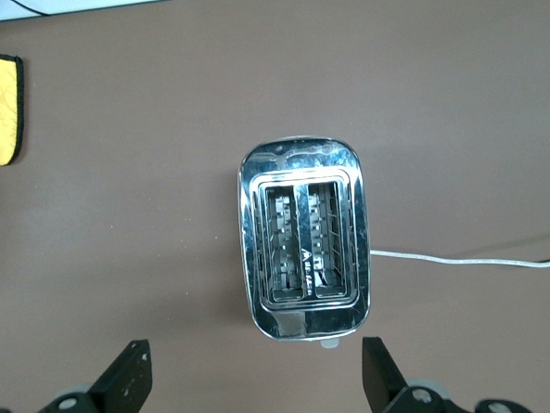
[INFO] lens-to-toaster at pixel (305, 239) distance (meters): 0.434
[INFO] the spot at (490, 50) camera depth (meters): 0.601
[INFO] the spot at (55, 201) distance from viewpoint (meters): 0.622
[INFO] the spot at (100, 192) ↔ the toaster at pixel (305, 239) distance (meters): 0.391
[INFO] real distance the spot at (223, 238) to the spot at (490, 50) (meters): 0.553
